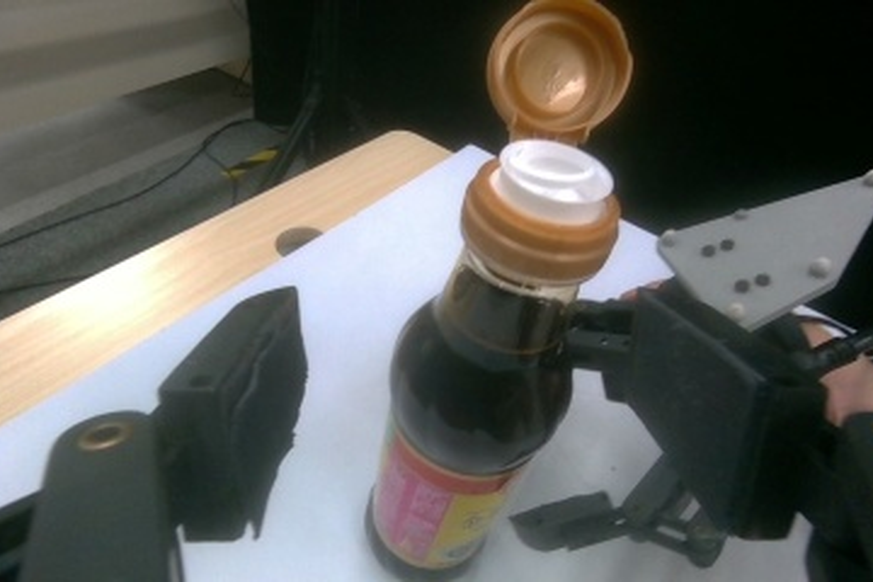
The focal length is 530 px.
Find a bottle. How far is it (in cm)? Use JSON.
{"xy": [481, 379], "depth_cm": 16.2}
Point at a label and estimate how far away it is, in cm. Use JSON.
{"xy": [437, 505], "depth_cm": 20.4}
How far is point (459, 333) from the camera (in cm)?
15.7
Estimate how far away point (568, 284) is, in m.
0.13
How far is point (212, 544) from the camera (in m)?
0.28
